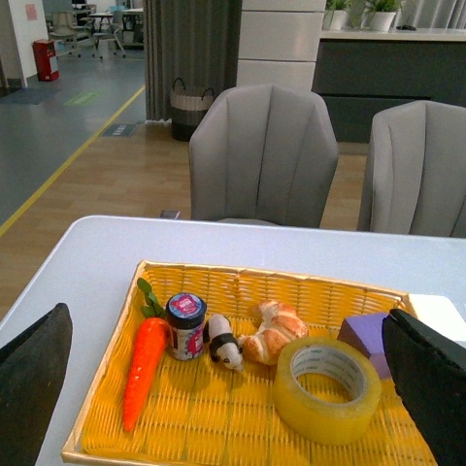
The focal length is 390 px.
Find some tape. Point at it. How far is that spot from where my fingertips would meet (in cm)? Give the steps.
Where the fingertips would meet: at (221, 320), depth ≈ 10.2 cm
Tape: at (315, 418), depth ≈ 39.5 cm
Ahead = object depth − fingertip depth = 39.5 − 10.2 = 29.3 cm
Right of the fingertips ≈ 12.2 cm
Down from the fingertips ≈ 16.4 cm
Distance = √(ahead² + right² + down²) = √(29.3² + 12.2² + 16.4²) = 35.7 cm
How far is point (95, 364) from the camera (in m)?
0.514
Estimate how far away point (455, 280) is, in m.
0.679
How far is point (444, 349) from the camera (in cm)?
8.0
